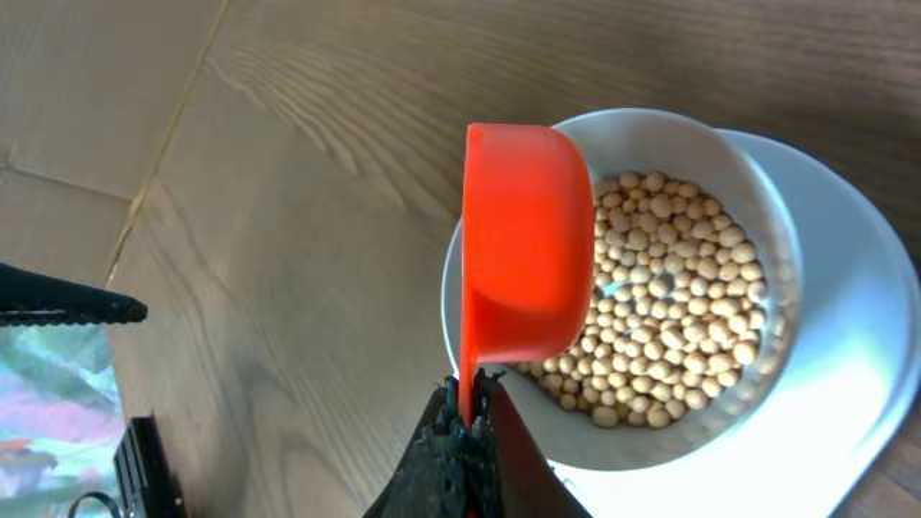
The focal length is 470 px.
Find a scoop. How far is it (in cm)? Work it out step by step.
Pixel: (528, 209)
Opposite edges: (464, 273), (591, 276)
Apparent size = sqrt((591 - 464)^2 + (276 - 273)^2) = 127 px
True size: about 2.8 cm
Distance from the camera = focal length * true size / apparent size = 470 * 2.8 / 127 = 10.4 cm
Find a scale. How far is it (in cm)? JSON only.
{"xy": [782, 466], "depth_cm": 14.8}
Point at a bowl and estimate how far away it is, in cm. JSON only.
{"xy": [628, 138], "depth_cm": 16.5}
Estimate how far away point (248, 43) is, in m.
0.617
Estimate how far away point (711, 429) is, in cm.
13.9
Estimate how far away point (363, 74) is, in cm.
42.1
